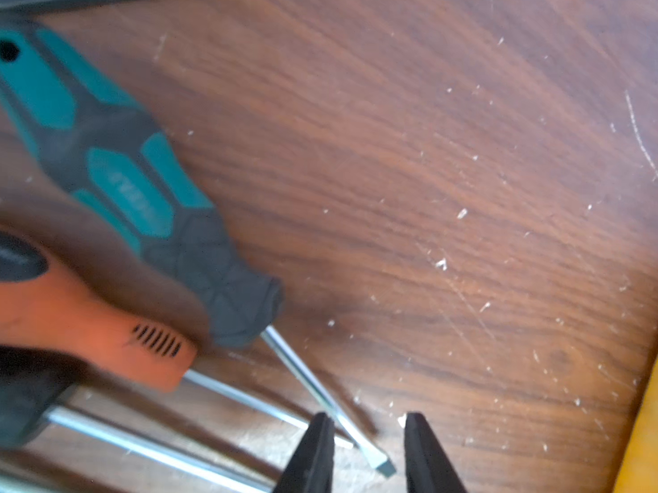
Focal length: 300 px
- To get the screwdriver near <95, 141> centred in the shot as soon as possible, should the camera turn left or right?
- left
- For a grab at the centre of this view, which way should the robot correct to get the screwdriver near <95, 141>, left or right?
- left
